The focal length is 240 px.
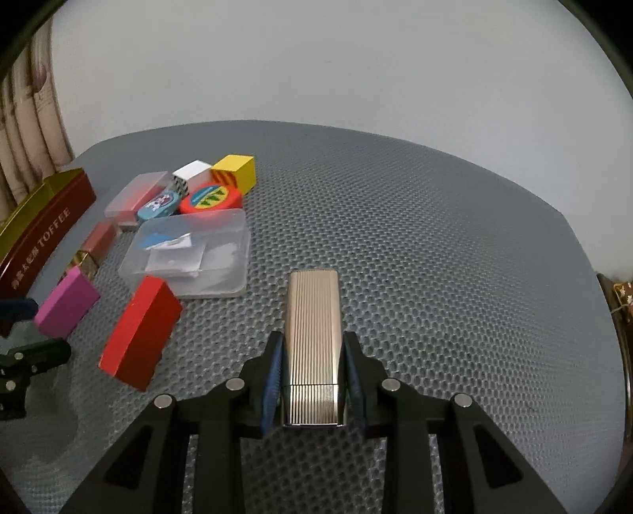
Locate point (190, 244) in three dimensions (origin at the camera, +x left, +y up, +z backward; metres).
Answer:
(0.089, 0.019, -0.155)

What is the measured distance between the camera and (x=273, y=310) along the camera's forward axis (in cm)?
14.6

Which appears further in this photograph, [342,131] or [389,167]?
[342,131]

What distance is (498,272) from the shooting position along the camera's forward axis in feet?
0.574

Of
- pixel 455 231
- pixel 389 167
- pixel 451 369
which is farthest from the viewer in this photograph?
pixel 389 167

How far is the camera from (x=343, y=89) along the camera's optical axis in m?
0.300

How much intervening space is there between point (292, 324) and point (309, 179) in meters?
0.171

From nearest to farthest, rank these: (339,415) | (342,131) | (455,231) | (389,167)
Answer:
1. (339,415)
2. (455,231)
3. (389,167)
4. (342,131)

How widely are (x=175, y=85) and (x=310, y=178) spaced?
397mm

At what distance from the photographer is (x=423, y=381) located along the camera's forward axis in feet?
0.403

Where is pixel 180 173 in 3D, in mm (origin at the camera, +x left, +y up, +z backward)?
(131, 94, -192)

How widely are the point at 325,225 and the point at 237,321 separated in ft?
0.336

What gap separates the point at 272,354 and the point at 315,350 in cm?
2.0

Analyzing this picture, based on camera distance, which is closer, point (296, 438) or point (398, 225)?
point (296, 438)

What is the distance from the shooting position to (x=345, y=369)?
0.339 feet

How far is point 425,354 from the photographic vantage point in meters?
0.132

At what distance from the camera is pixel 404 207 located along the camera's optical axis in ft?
0.712

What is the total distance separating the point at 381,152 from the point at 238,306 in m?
0.269

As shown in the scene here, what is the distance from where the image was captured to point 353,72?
0.274 metres

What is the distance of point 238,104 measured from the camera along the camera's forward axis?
1.138ft

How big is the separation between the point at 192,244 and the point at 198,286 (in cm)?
3.3

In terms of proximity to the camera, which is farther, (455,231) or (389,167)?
(389,167)

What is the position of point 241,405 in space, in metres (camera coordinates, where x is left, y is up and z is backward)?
(0.025, -0.044, -0.070)
